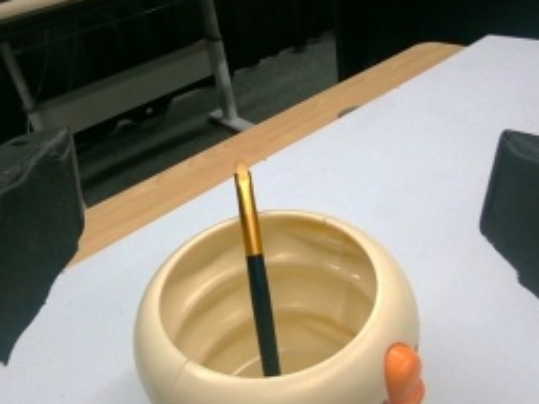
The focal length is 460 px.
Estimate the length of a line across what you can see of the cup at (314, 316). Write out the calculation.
Physical size ≈ 9.7 cm
Edges: (138, 316), (417, 316)
Apparent size = 417 - 138 = 279 px
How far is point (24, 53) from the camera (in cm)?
155.9
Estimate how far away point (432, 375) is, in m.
0.228
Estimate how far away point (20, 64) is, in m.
1.565
